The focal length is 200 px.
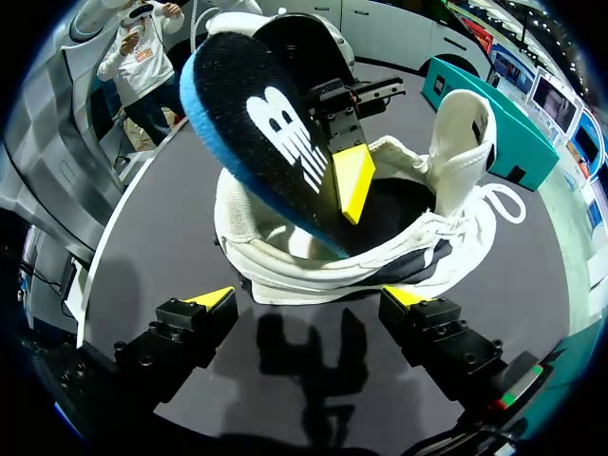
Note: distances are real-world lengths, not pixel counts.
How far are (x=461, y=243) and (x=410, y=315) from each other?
0.108m

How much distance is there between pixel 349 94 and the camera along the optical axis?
121mm

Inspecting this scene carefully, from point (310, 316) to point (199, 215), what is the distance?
7.04 inches

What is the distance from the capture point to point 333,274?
0.351 feet

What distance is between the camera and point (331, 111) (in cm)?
13.1

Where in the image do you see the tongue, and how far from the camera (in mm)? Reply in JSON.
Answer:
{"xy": [462, 123], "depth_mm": 84}

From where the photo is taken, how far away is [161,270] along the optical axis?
0.187 meters

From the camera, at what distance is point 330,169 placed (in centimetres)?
9.9

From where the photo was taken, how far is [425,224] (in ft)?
0.293

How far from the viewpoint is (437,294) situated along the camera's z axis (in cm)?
15.9

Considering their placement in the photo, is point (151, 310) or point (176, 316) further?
point (151, 310)

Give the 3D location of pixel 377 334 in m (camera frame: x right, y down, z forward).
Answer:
(0.063, 0.107, 0.155)

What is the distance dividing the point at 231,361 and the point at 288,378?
2.14 inches

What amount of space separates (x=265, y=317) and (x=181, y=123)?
46.9 centimetres

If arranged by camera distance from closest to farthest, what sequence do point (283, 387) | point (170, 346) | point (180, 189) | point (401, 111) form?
point (170, 346)
point (283, 387)
point (180, 189)
point (401, 111)

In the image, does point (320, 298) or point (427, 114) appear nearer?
point (320, 298)

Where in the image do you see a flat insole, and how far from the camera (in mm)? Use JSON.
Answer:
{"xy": [275, 132], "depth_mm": 58}

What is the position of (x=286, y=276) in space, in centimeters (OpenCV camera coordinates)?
(-1.3, 3.5, 11.7)

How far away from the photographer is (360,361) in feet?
0.466
